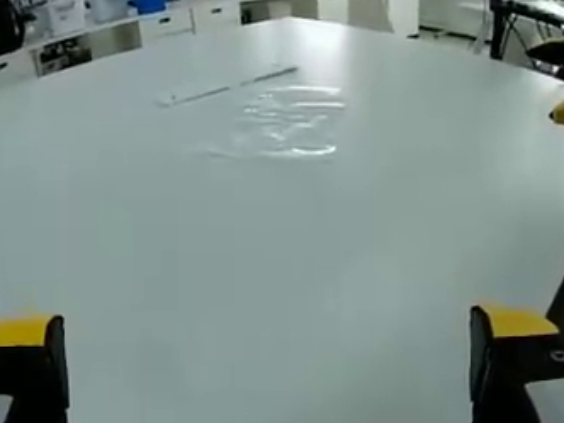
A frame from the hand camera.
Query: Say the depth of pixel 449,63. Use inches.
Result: roughly 28.3 in
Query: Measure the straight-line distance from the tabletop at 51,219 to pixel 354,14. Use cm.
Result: roughly 422.8 cm
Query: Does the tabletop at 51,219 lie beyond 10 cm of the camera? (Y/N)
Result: Y
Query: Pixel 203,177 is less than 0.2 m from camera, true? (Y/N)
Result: N
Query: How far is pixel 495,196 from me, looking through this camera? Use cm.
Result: roughly 32.4 cm
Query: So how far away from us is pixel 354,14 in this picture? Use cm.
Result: roughly 370.3 cm
